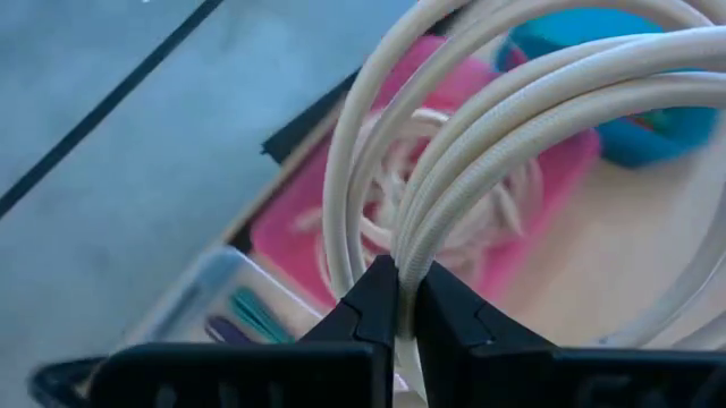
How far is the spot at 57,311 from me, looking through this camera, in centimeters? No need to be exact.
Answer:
127 centimeters, roughly.
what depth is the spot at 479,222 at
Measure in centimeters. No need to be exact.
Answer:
Somewhere near 32 centimeters.
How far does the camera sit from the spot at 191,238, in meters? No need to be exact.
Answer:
It's roughly 1.28 meters from the lens.
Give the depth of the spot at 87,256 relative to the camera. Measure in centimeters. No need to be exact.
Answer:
Somewhere near 132 centimeters.
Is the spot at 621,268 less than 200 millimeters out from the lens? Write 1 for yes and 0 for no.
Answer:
0
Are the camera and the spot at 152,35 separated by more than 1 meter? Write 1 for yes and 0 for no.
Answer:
1
